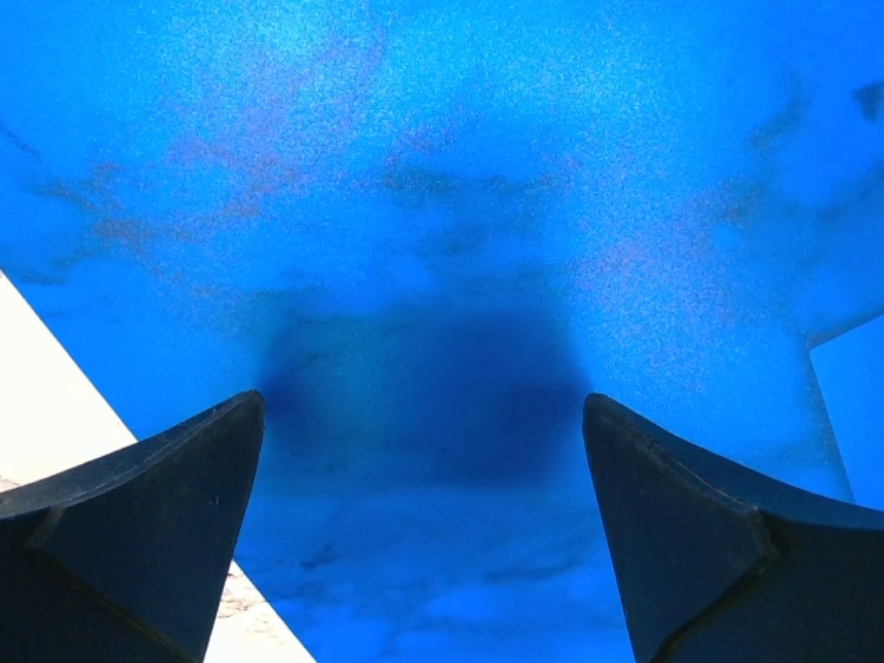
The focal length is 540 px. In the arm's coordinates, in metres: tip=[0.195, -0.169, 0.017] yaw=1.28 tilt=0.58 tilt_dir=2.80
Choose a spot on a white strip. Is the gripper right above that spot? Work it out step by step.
White strip: pixel (60, 424)
Spot straight below the gripper: (422, 396)
Gap right in the picture: about -0.105 m
Gap up in the picture: about -0.008 m
Picture right, in the arm's axes = (cos(yaw), sin(yaw)) = (cos(1.28), sin(1.28)) = (0.287, 0.958)
Picture up, in the arm's axes = (-sin(yaw), cos(yaw)) = (-0.958, 0.287)
Move = gap right * picture right + gap up * picture up = -0.105 * (0.287, 0.958) + (-0.008) * (-0.958, 0.287) = (-0.022, -0.103) m
New position = tip + move = (0.195, -0.169) + (-0.022, -0.103) = (0.173, -0.272) m
Length of the move = sqrt((-0.022)^2 + (-0.103)^2) = 0.105 m
Lined up (within 0.02 m)? 0.105 >= 0.02, so no
